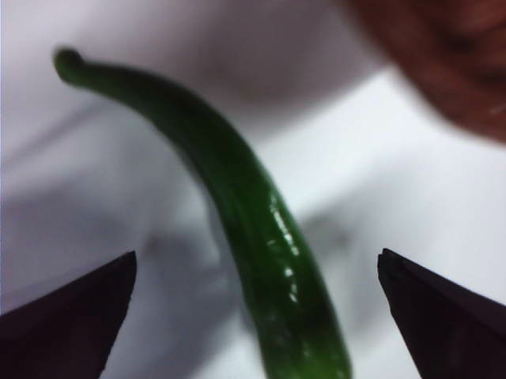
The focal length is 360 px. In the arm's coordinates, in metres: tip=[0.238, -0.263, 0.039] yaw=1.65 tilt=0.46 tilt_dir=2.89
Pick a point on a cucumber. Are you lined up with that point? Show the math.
Cucumber: at (253, 229)
Where the gripper would land: (258, 262)
Error right in the image ≈ -0.004 m
Error up in the image ≈ 0.012 m
Image right, in the arm's axes = (cos(yaw), sin(yaw)) = (cos(1.65), sin(1.65)) = (-0.079, 0.997)
Image up, in the arm's axes = (-sin(yaw), cos(yaw)) = (-0.997, -0.079)
Move = error right · image right + error up · image up = -0.004 · (-0.079, 0.997) + 0.012 · (-0.997, -0.079) = (-0.012, -0.005) m
Target = tip + move = (0.238, -0.263) + (-0.012, -0.005) = (0.226, -0.268) m
Distance to move = √((-0.012)² + (-0.005)²) = 0.013 m
Lined up (within 0.02 m)? 0.013 < 0.02, so yes
